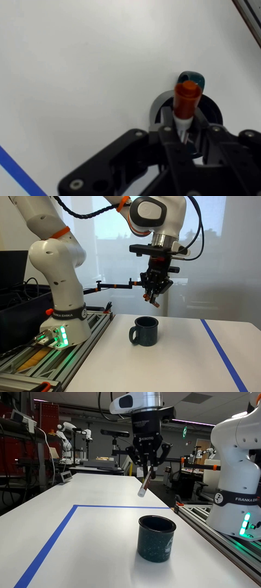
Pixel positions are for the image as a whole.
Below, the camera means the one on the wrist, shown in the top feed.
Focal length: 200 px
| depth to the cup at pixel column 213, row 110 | 12.1 inches |
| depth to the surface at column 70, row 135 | 14.8 inches |
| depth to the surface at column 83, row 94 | 14.5 inches |
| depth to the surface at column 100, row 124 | 14.8 inches |
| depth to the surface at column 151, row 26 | 14.1 inches |
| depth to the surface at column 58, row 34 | 13.9 inches |
